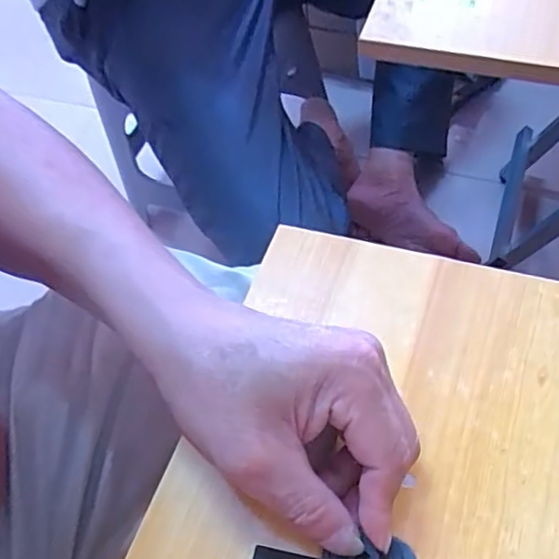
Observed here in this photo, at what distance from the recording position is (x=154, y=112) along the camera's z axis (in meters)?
0.696

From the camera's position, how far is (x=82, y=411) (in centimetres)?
37.7

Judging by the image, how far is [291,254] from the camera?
34.7 centimetres

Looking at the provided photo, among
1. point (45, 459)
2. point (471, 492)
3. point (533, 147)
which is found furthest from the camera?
point (533, 147)

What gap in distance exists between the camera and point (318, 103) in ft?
3.196

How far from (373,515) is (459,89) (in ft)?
3.490

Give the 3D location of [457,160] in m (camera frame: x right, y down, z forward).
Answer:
(0.369, -0.234, 1.189)

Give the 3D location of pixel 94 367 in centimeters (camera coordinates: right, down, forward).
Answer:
(-10.8, 5.8, 37.8)

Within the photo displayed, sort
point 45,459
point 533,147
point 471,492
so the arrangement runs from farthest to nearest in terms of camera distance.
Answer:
point 533,147 → point 45,459 → point 471,492

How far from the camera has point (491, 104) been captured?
1.108m

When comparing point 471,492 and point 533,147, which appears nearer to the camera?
point 471,492

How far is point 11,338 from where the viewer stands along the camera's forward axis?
41.7 cm

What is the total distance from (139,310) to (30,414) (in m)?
0.167

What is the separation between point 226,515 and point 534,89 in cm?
102.4

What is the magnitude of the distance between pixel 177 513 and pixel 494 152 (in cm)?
105.4

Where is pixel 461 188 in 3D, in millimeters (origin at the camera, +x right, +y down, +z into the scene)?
(346, -163, 1081)

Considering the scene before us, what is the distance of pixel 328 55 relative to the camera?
4.041 feet

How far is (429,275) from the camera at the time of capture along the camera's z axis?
1.058ft

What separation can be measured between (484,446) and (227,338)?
0.429ft

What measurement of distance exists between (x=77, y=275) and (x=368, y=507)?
164 millimetres

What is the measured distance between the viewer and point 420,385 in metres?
0.285

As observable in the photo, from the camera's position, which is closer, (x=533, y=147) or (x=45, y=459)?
(x=45, y=459)
